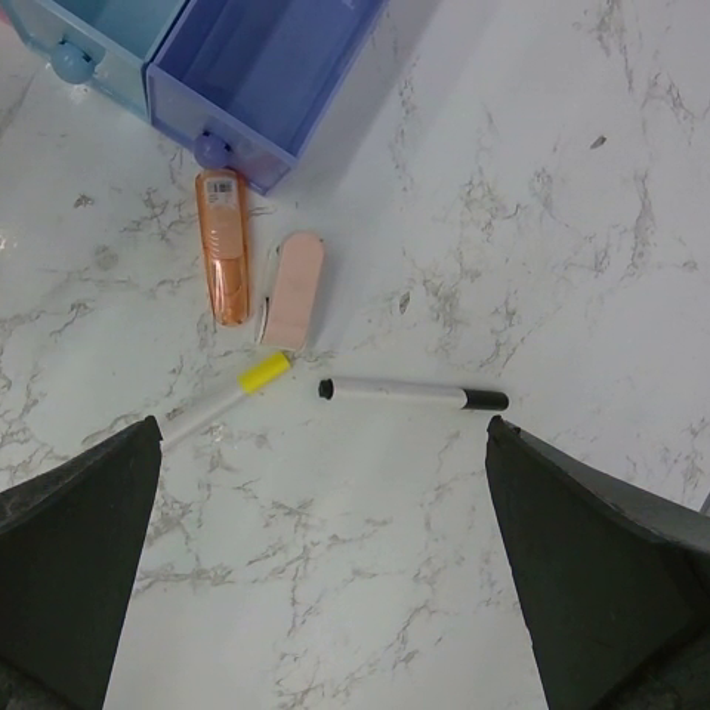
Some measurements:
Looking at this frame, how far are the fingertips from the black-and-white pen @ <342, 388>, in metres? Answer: About 0.20 m.
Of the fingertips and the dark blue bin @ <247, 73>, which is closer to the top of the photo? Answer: The dark blue bin @ <247, 73>.
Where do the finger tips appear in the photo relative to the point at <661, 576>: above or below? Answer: Above.
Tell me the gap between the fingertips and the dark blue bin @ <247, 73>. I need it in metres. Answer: About 0.25 m.
